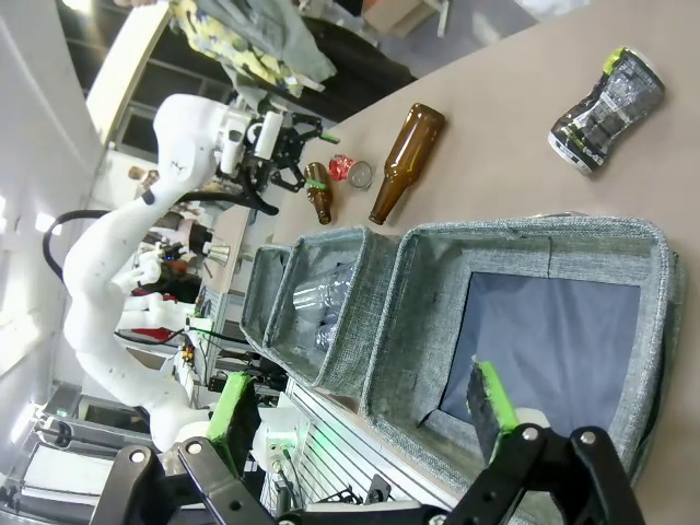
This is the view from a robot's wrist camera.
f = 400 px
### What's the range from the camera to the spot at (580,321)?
30.4 cm

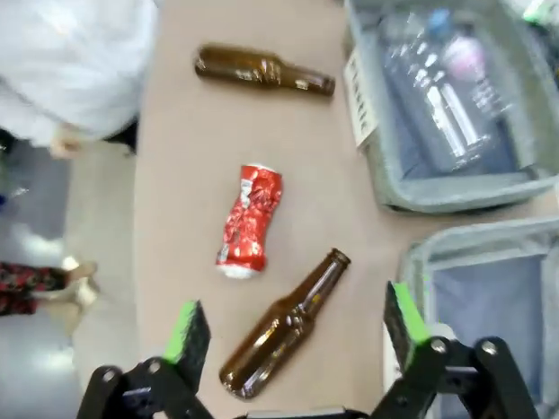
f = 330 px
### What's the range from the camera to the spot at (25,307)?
109.9 cm

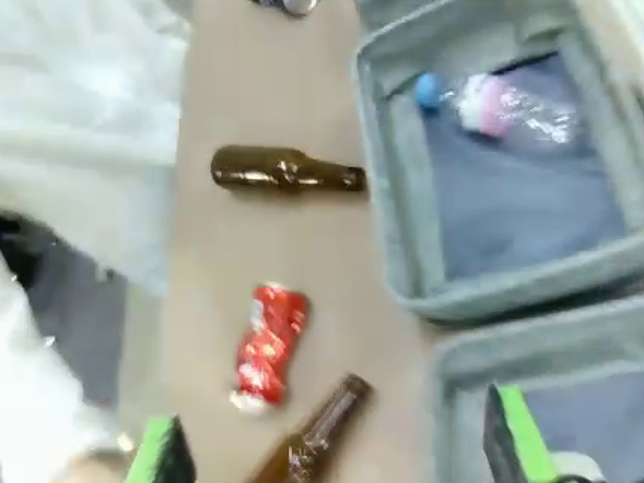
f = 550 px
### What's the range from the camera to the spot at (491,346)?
38.2 cm

